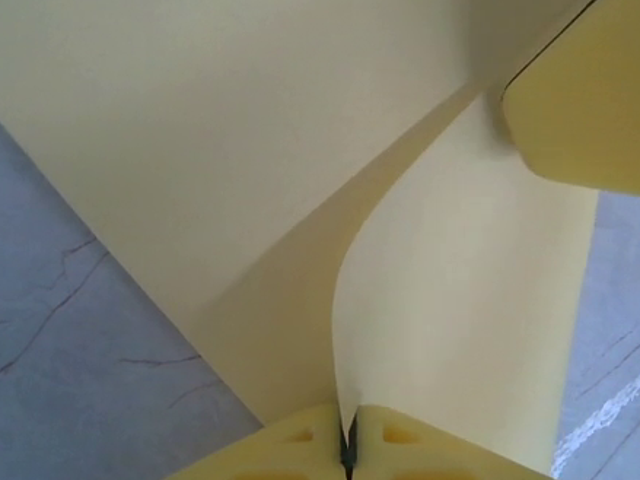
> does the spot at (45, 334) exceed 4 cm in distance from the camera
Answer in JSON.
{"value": true}
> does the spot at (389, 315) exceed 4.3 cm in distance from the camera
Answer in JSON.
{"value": true}
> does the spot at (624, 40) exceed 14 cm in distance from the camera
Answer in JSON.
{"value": false}
